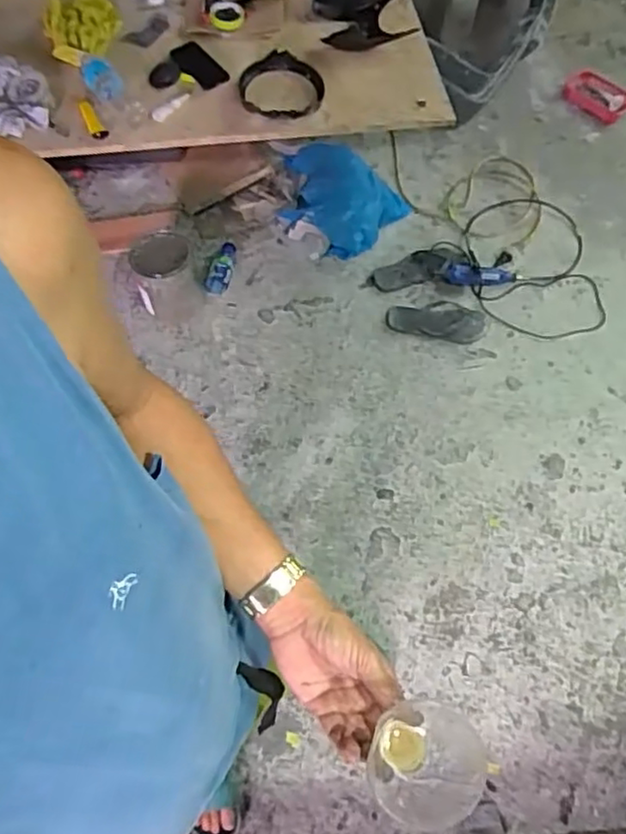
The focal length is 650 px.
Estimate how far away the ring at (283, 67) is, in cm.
164.1
